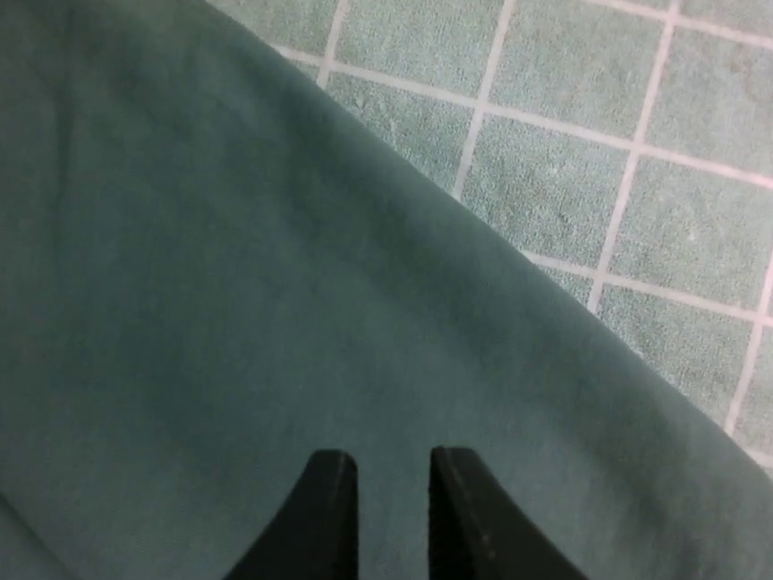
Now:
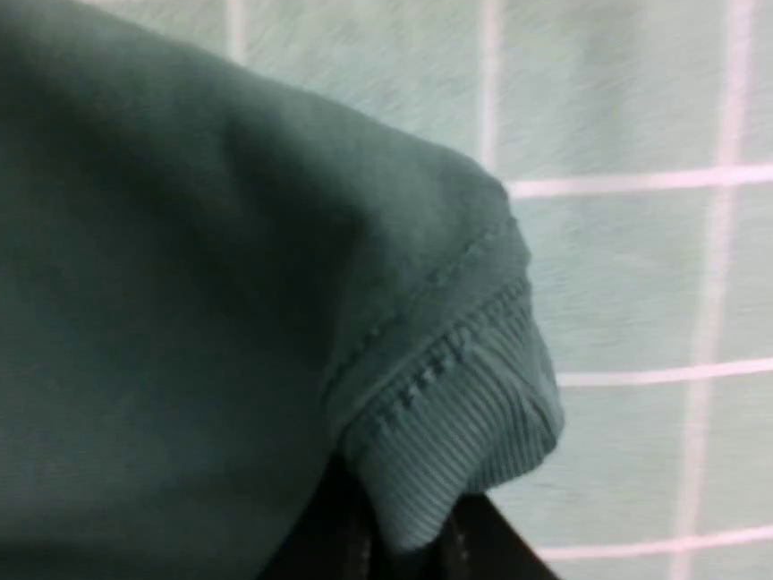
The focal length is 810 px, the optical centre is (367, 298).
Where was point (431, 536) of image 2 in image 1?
on the gripper
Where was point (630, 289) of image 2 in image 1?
out of view
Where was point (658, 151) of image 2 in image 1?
out of view
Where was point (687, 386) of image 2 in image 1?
out of view
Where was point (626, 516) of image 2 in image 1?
out of view
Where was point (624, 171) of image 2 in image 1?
out of view
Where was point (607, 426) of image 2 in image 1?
out of view
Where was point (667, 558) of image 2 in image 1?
out of view
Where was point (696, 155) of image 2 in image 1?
out of view
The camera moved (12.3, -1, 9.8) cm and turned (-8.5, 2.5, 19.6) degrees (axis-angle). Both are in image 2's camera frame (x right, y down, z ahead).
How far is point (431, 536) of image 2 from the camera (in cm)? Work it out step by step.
In image 1: it moves with the camera, so can't triangulate
Depth ~ 9.1 cm
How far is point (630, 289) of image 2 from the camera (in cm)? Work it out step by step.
In image 1: out of view, so can't triangulate
Depth ~ 15.7 cm
